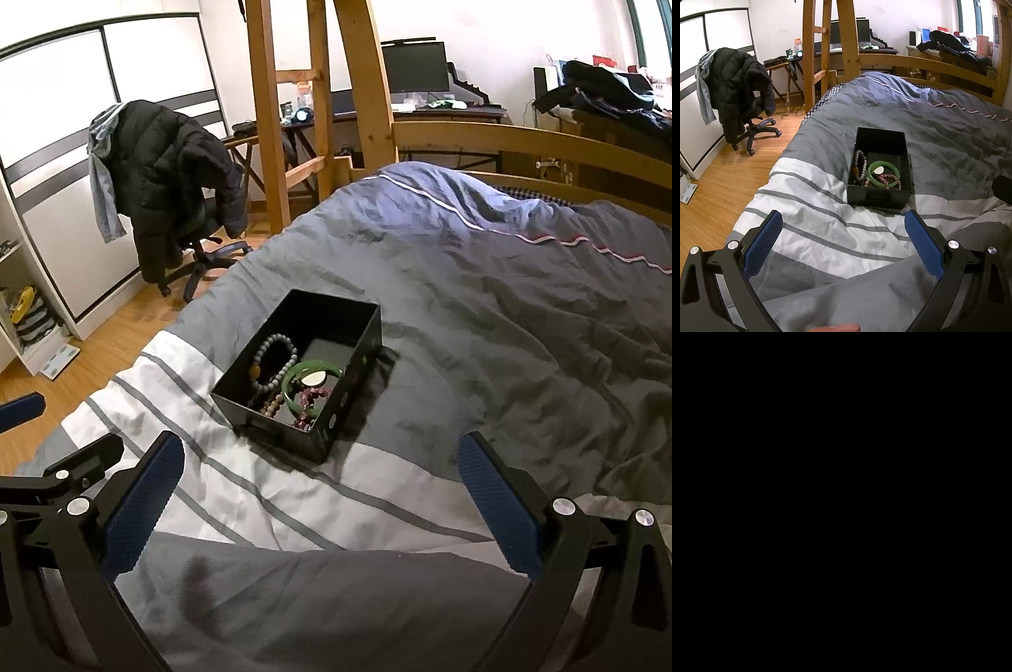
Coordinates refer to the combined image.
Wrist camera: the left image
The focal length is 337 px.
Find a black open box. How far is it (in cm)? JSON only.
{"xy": [349, 384], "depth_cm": 33.6}
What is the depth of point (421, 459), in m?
0.293
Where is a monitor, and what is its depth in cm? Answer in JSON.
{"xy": [415, 63], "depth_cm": 132.3}
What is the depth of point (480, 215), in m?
0.587
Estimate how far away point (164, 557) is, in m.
0.185
